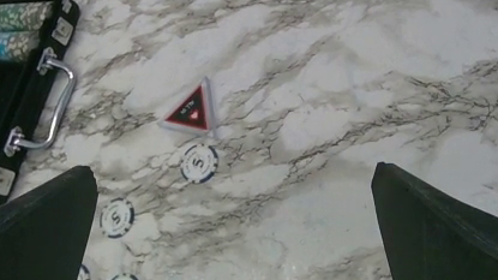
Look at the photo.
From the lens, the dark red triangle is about 0.480 meters away.
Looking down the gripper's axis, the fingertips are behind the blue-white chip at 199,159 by 0.184 meters.
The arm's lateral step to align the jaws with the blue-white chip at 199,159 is 0.044 meters to the left.
